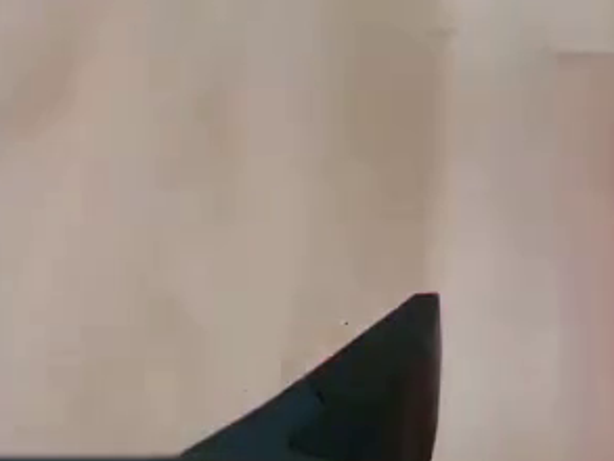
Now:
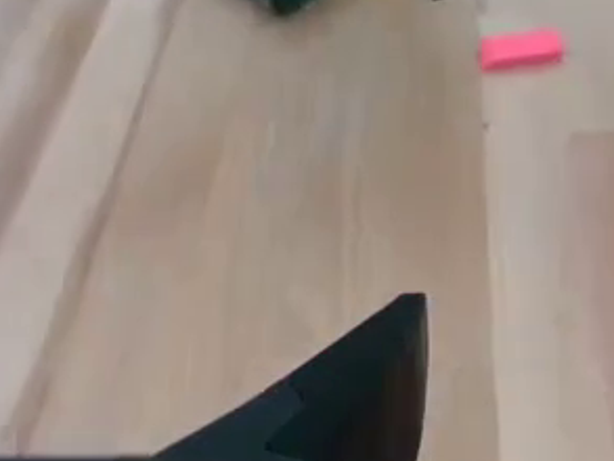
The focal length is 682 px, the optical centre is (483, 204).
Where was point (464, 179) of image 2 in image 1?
[408, 111]
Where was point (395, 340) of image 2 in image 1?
on the gripper
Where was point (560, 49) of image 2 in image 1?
out of view
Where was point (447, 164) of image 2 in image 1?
[388, 88]
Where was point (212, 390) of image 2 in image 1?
[59, 394]
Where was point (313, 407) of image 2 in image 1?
on the gripper
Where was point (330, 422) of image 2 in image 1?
on the gripper
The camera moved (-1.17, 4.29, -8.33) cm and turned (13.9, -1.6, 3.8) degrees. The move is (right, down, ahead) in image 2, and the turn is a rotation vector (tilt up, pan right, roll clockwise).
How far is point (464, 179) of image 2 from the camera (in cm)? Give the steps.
Match in image 1: (408, 111)
Lens distortion: small
With the camera's turn undone = (408, 111) rotated by (-13.9, 1.6, -3.8) degrees = (427, 282)
Disparity in y = 282 - 179 = 103 px
Pixels from centre = 282 - 204 = 78 px
Depth = (focal length * move down - pixels from centre * move ahead) / disparity = (682 * 4.29 - 78 * (-8.33)) / 103 = (2925.78 - (-649.74)) / 103 = 3575.52 / 103 = 34.7 cm
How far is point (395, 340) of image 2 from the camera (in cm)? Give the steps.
Match in image 1: it moves with the camera, so can't triangulate
Depth ~ 8.5 cm
